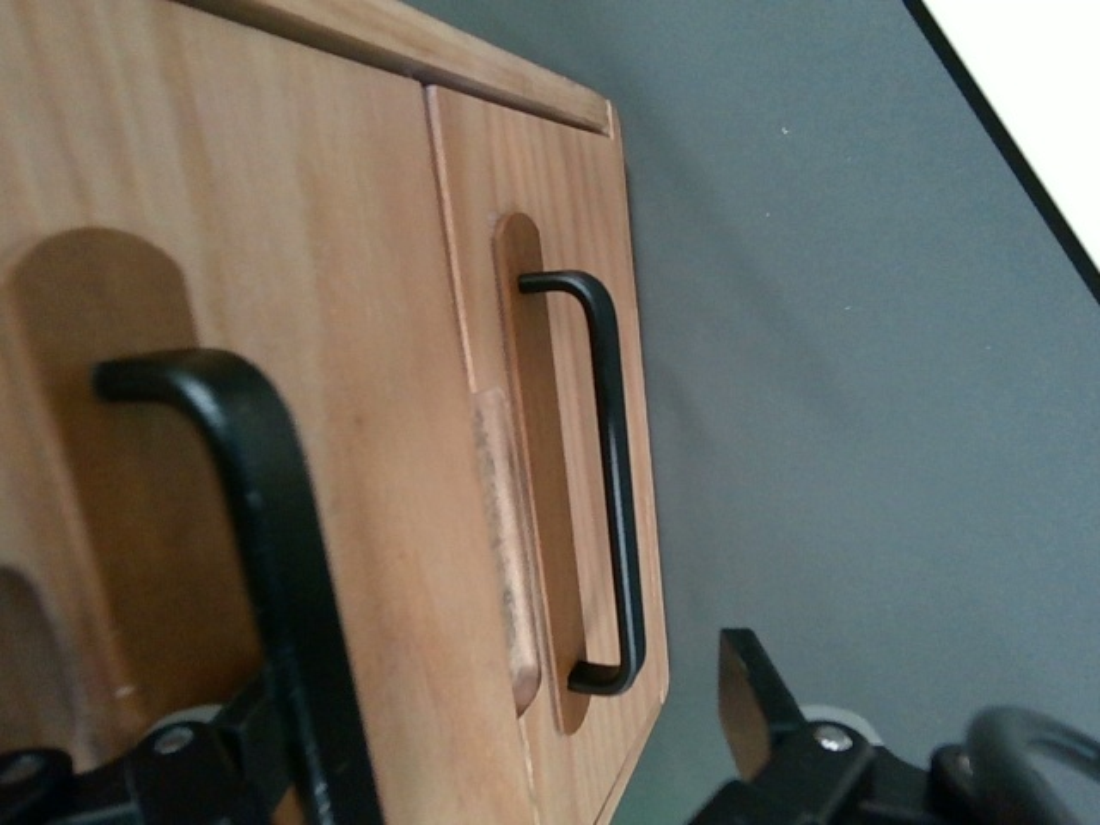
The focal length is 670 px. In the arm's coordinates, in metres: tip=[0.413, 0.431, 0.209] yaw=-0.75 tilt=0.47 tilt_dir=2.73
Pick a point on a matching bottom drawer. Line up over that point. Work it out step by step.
Matching bottom drawer: at (550, 205)
Spot straight below the gripper: (726, 402)
Gap right in the picture ~ -0.056 m
Gap up in the picture ~ 0.101 m
Picture right, in the arm's axes = (cos(yaw), sin(yaw)) = (cos(-0.75), sin(-0.75)) = (0.732, -0.682)
Picture up, in the arm's axes = (-sin(yaw), cos(yaw)) = (0.682, 0.732)
Move = gap right * picture right + gap up * picture up = -0.056 * (0.732, -0.682) + 0.101 * (0.682, 0.732) = (0.028, 0.112) m
Target = tip + move = (0.413, 0.431) + (0.028, 0.112) = (0.441, 0.543) m
Length of the move = sqrt(0.028**2 + 0.112**2) = 0.115 m
Lined up already (within 0.02 m)? 0.115 >= 0.02, so no
